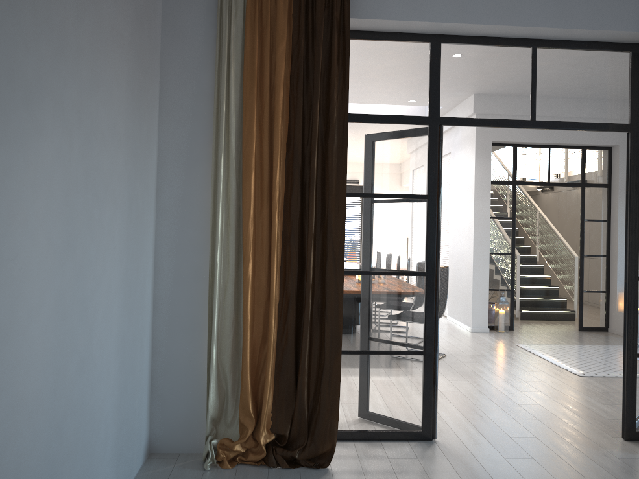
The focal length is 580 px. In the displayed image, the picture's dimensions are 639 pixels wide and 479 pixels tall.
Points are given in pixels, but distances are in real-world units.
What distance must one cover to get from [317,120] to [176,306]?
4.64 ft

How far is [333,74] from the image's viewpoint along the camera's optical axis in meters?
3.41

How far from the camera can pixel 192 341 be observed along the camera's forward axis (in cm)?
353

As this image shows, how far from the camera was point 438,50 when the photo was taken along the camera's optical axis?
3797mm

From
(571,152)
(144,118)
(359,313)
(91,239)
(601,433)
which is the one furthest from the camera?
(571,152)

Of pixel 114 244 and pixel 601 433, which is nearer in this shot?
pixel 114 244

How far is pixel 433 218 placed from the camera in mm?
3815

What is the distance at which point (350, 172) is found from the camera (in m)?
3.79

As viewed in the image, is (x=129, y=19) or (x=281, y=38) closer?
(x=129, y=19)

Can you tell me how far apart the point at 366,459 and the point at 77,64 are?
2.68 m

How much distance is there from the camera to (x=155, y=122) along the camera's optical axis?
11.2 ft

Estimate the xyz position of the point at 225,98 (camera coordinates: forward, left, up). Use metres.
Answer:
(3.43, 0.57, 0.85)

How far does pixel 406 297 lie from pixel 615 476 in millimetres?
1566

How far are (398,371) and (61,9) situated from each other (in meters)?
2.87

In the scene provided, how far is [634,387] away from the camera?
391 centimetres

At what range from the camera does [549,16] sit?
11.9 feet

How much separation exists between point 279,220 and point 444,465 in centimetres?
175

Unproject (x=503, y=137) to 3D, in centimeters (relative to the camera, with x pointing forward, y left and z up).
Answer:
(809, -260, 145)

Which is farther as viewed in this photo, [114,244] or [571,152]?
[571,152]

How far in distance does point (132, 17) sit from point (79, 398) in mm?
1818

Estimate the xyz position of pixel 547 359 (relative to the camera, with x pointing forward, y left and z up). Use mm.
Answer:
(6388, -2516, -1325)

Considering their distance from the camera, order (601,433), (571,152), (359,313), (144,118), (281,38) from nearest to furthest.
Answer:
(144,118) < (281,38) < (359,313) < (601,433) < (571,152)

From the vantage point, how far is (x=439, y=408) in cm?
456
